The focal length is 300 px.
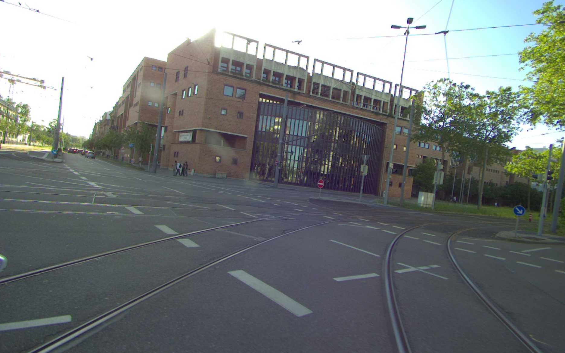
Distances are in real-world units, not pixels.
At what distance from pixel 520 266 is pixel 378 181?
47957 mm

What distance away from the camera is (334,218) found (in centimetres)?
1277

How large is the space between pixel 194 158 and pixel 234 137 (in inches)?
267

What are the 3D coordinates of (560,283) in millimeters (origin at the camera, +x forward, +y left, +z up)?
(6069, -5778, -2153)

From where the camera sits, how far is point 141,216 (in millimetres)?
7668

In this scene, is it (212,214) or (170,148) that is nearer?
(212,214)

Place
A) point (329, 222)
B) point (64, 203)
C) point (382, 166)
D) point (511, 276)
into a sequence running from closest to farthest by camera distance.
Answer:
point (511, 276), point (64, 203), point (329, 222), point (382, 166)

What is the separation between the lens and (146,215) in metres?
7.90

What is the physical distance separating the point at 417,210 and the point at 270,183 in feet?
77.1

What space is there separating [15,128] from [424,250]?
10566cm

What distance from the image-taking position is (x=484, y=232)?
15242mm

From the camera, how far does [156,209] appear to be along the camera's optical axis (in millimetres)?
9179

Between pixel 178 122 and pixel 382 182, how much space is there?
36804 mm

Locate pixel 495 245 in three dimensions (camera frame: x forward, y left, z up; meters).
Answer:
(10.67, -7.74, -2.41)

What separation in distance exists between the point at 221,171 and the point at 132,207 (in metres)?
34.6

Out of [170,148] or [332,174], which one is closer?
[332,174]

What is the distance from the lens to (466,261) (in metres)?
7.32

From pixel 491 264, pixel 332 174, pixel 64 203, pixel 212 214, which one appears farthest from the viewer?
pixel 332 174

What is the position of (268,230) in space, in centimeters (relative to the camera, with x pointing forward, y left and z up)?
(815, 40, -142)

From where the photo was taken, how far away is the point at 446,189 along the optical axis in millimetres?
79321

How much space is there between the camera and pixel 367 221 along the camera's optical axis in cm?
1354

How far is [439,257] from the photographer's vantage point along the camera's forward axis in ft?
24.5

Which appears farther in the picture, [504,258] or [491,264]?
[504,258]
